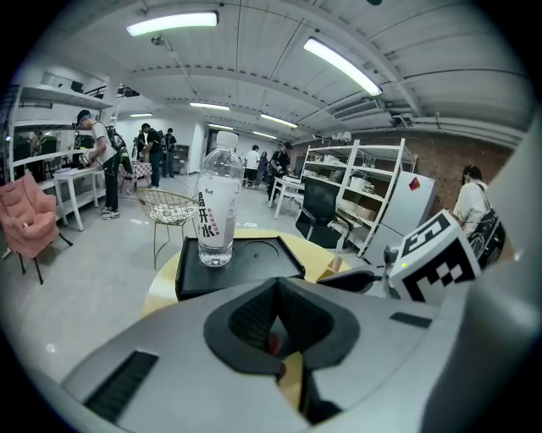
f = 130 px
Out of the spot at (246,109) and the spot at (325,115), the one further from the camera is the spot at (246,109).
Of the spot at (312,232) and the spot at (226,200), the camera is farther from the spot at (312,232).
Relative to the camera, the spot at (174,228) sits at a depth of 145 cm.
